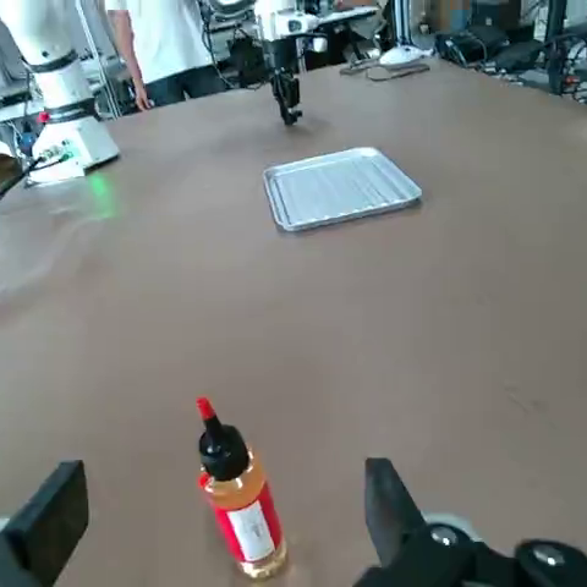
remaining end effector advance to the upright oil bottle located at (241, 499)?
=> 6.7 cm
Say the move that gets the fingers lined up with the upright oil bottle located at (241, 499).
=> Right 0.1 cm and down 5.2 cm
